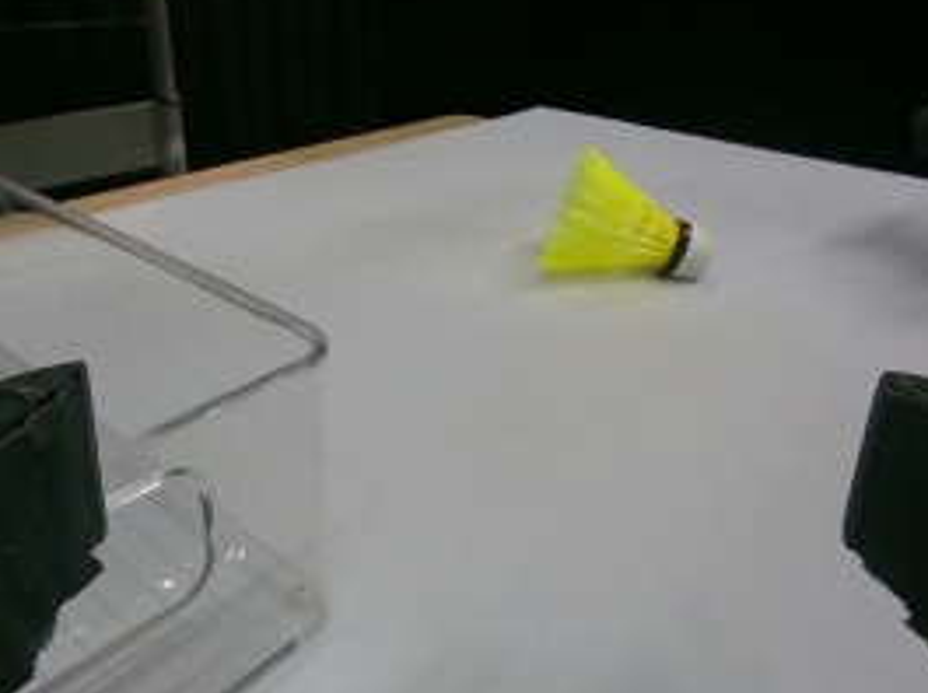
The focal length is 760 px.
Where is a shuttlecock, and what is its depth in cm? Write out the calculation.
Position in the image: (618, 236)
Edge pixels: (557, 204), (701, 276)
Size in pixels = sqrt((701 - 557)**2 + (276 - 204)**2) = 161 px
Real size ~ 8.2 cm
Depth = focal length * real size / size in pixels = 760 * 8.2 / 161 = 38.7 cm
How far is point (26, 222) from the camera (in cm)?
24.0
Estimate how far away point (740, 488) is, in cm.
24.1
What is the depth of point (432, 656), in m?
0.183
